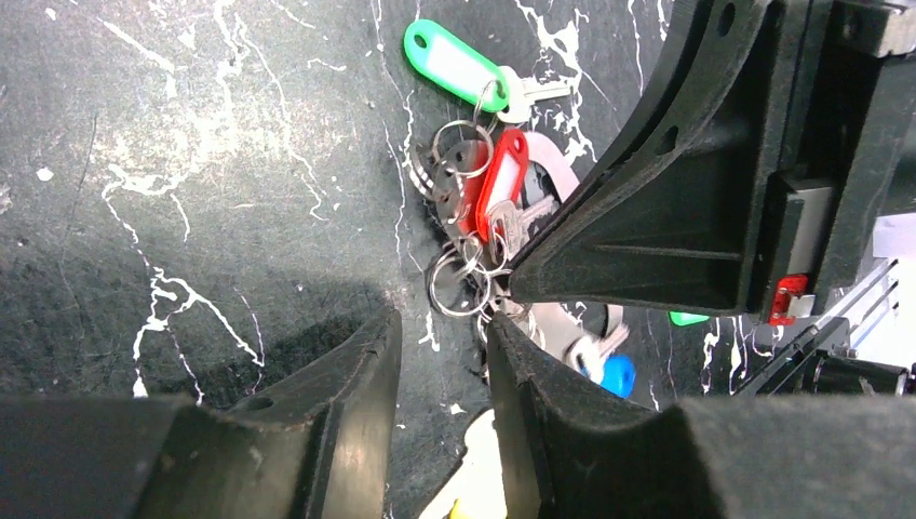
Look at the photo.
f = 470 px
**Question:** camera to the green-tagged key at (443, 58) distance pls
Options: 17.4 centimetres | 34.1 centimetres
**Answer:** 17.4 centimetres

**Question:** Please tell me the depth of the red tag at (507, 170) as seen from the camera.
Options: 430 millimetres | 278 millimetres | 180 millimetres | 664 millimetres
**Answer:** 180 millimetres

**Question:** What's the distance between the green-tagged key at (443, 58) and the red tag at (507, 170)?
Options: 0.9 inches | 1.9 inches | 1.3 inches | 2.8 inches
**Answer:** 1.9 inches

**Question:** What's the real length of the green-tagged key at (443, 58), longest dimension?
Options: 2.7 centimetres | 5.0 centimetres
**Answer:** 5.0 centimetres

